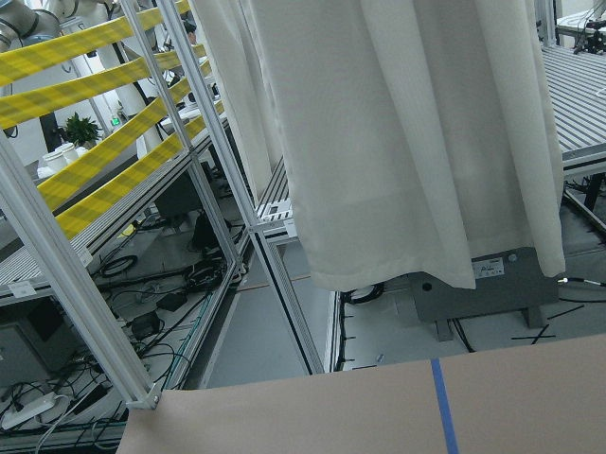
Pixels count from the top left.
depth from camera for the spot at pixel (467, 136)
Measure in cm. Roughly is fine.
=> Roughly 100 cm from the viewpoint.
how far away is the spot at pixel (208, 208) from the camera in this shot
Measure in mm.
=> It's roughly 2425 mm from the lens.
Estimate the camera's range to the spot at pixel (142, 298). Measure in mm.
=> 2483 mm, roughly.
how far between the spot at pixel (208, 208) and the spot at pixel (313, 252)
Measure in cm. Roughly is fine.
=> They're about 141 cm apart.
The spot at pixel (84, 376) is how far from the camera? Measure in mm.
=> It's 1959 mm away.
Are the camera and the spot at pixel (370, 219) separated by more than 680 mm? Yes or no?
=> yes
